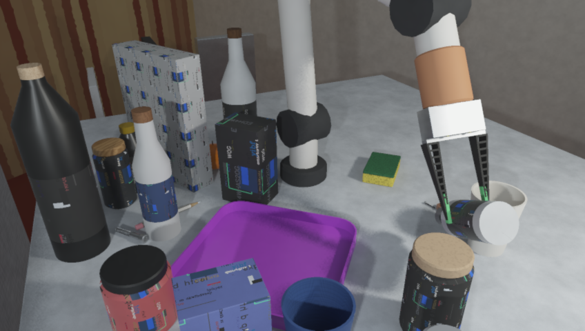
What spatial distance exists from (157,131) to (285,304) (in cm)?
53.9

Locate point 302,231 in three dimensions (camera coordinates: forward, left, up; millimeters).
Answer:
(750, -18, -117)

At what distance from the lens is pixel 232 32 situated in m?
0.857

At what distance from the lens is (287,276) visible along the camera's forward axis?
648mm

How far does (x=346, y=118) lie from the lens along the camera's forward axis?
1236mm

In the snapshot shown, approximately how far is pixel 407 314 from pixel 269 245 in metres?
0.265

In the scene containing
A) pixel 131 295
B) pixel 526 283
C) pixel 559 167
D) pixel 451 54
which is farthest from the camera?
pixel 559 167

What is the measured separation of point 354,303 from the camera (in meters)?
0.463

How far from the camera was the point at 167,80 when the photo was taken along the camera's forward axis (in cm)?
78.6

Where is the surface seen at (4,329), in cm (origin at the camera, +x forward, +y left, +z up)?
(94.7, 64.6, -36.9)

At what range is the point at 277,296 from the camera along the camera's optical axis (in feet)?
2.008

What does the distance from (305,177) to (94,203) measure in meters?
0.398

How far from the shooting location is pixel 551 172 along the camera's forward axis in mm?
936

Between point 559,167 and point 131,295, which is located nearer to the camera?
point 131,295

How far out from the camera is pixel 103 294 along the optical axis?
51.6cm

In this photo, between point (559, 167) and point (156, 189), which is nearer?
point (156, 189)

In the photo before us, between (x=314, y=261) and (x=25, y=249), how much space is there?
1.035m

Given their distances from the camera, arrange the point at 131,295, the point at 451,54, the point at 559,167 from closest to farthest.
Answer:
the point at 131,295, the point at 451,54, the point at 559,167

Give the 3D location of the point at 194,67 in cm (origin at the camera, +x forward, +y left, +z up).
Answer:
(78.2, 18.2, 18.2)

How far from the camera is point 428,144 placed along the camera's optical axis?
23.08 inches

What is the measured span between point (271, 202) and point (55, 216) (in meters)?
0.375

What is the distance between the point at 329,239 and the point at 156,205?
296mm
